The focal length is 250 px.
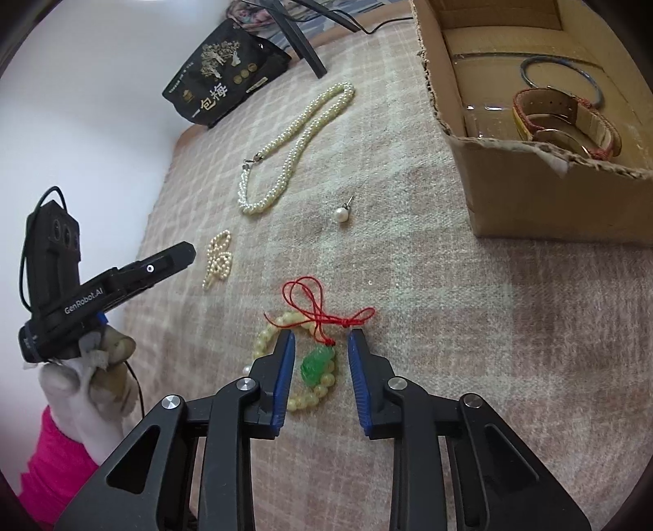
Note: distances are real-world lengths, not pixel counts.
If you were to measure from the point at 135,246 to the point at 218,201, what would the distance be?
376mm

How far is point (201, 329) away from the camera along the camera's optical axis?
214 millimetres

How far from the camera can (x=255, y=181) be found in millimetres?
232

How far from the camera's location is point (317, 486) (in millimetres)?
107

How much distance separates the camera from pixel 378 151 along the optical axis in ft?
0.501

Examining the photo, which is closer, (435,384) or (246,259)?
(435,384)

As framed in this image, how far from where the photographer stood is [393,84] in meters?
0.164

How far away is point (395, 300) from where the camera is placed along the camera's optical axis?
0.118 meters

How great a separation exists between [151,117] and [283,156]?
59.5 centimetres

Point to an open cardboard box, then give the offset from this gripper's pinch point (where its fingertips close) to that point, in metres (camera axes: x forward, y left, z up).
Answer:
(530, 196), offset (-0.072, -0.066, 0.061)

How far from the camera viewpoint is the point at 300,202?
180 mm

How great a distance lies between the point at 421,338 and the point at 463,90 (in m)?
0.163

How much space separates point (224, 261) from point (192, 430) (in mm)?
176

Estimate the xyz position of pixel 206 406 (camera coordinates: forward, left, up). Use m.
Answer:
(0.068, 0.038, -0.044)

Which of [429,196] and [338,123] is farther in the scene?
[338,123]

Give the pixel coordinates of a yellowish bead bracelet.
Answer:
[265,343]

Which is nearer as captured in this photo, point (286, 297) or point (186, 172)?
point (286, 297)

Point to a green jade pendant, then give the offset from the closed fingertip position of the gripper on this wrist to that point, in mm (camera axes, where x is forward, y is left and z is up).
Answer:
(316, 363), offset (0, 4, -13)

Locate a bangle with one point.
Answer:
(563, 69)

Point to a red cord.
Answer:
(314, 302)

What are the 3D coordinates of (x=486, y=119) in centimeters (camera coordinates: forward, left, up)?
(10.2, -9.6, 8.8)

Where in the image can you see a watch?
(567,119)

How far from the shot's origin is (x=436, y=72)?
0.242 feet
